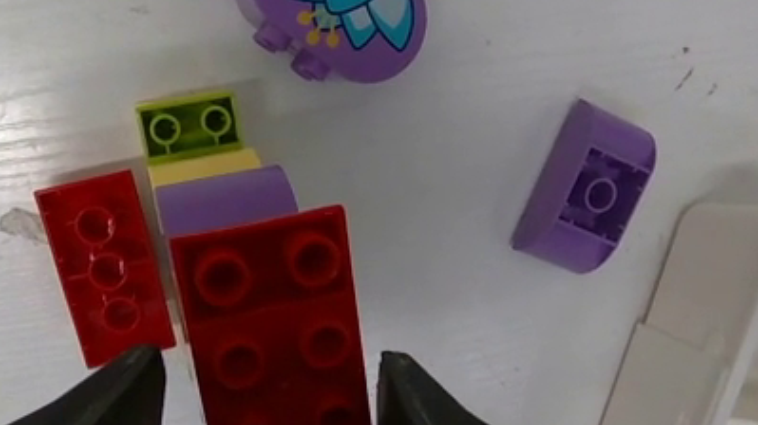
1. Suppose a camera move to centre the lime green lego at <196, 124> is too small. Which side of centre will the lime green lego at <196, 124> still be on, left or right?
left
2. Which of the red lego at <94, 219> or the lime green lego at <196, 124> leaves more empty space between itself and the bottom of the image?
the lime green lego
